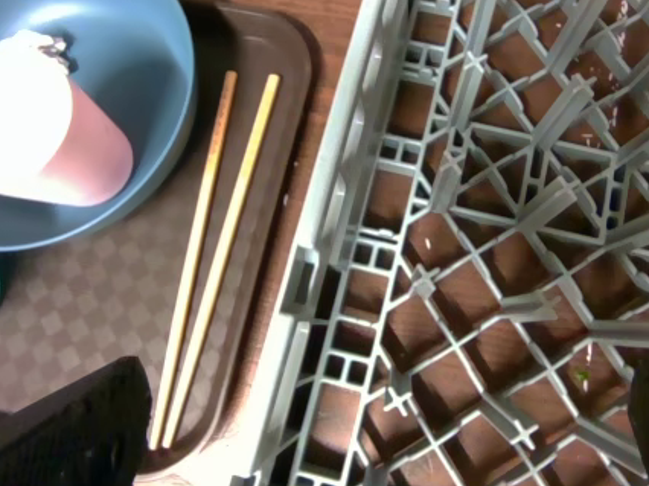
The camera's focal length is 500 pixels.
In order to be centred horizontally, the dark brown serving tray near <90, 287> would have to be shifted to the right.
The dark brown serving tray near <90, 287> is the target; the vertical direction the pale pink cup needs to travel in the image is down.
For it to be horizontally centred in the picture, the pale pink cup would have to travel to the right.
